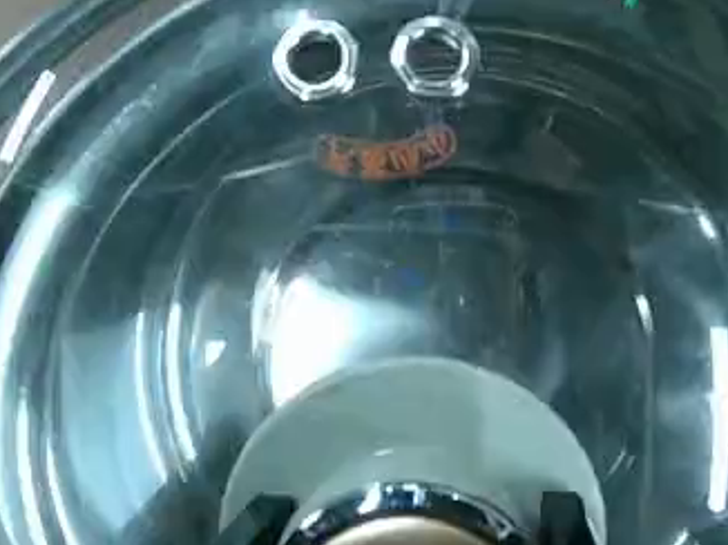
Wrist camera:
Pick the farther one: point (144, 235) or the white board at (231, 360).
Not visible.
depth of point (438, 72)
~8.0 inches.
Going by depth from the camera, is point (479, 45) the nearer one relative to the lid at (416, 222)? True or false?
True.
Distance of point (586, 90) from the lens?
~7.9 inches.
